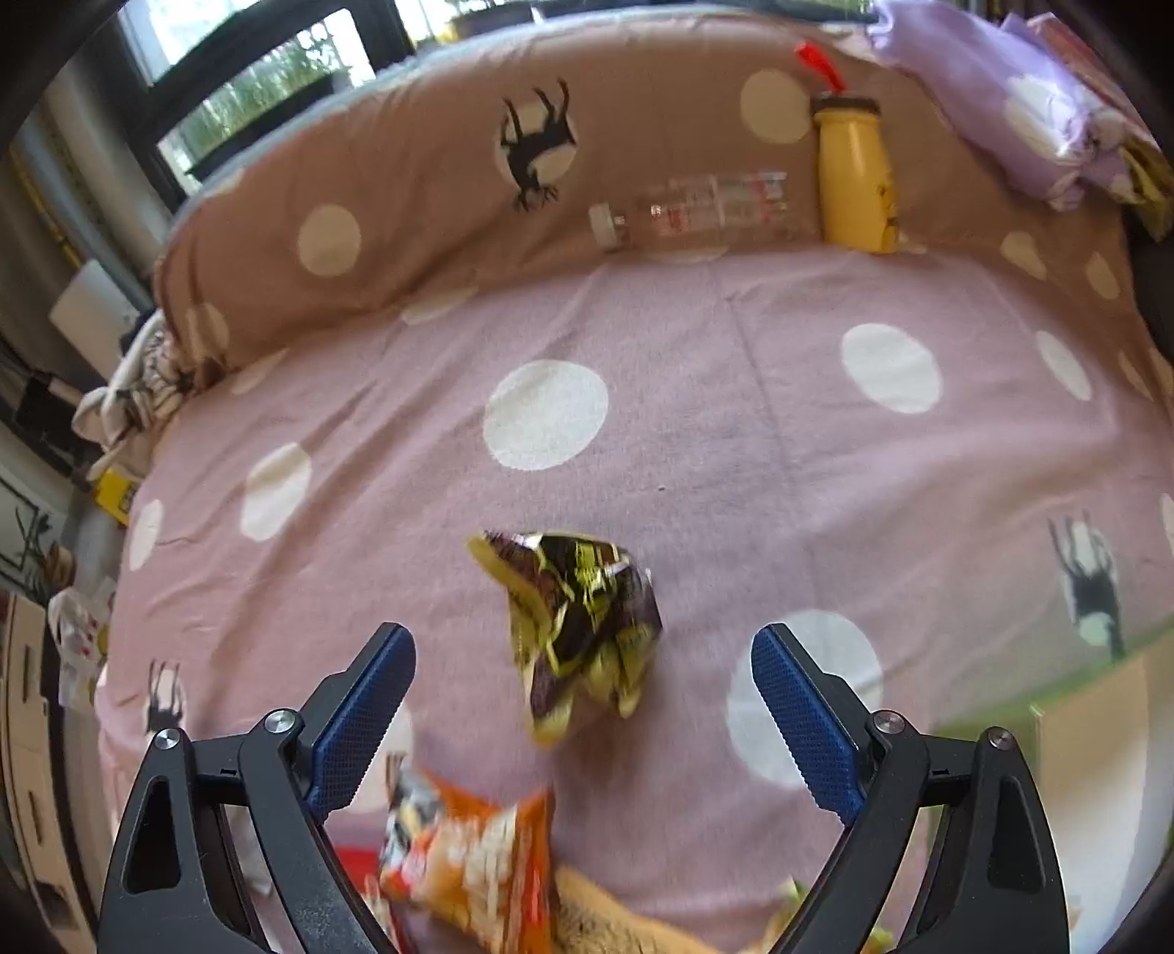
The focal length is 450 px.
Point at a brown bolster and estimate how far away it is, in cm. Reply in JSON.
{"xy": [412, 199], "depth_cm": 29.2}
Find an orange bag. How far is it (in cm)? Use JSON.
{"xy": [478, 859], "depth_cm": 9.8}
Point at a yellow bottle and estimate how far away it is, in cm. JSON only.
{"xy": [855, 177], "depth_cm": 23.3}
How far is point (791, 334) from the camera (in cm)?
23.0
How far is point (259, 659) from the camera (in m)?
0.20
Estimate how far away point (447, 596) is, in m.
0.20
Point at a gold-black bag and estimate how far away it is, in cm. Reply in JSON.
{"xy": [580, 624], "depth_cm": 13.5}
